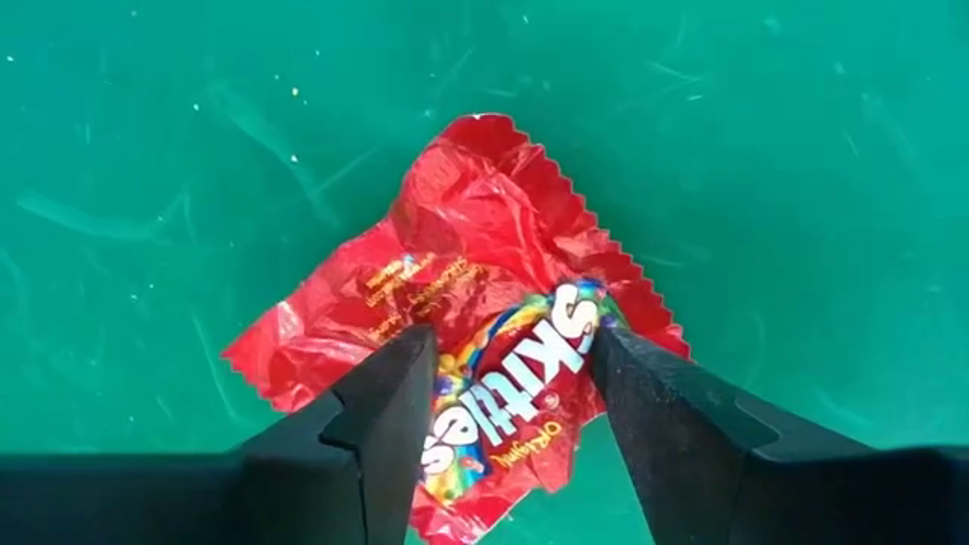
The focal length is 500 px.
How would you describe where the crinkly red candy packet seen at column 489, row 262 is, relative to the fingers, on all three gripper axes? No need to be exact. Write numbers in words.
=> left nine millimetres, then up twenty-two millimetres, then back two millimetres
